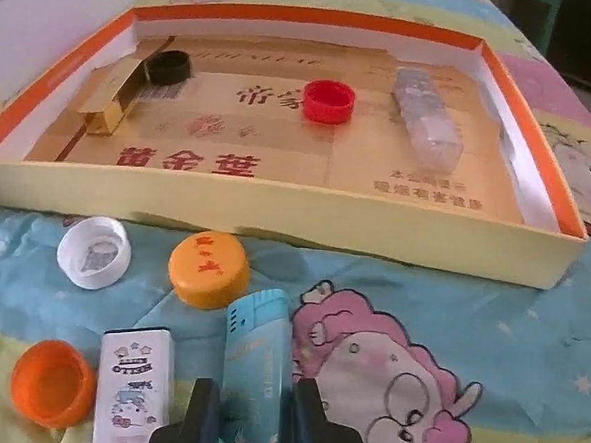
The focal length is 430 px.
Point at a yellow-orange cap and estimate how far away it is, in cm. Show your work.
Location: (209, 266)
Opposite edges: (169, 275), (248, 265)
Size in pixels = sqrt((248 - 169)**2 + (275 - 265)**2) = 80 px
Real size ~ 2.9 cm
Distance = focal length * real size / size in pixels = 430 * 2.9 / 80 = 15.6 cm
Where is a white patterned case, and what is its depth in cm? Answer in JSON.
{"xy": [132, 395], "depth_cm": 12.6}
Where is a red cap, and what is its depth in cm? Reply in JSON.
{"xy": [328, 100], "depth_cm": 22.9}
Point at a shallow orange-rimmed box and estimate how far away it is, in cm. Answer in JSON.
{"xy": [266, 229], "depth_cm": 16.9}
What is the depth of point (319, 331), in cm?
14.9
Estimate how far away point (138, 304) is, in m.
0.159
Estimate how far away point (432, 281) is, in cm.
16.1
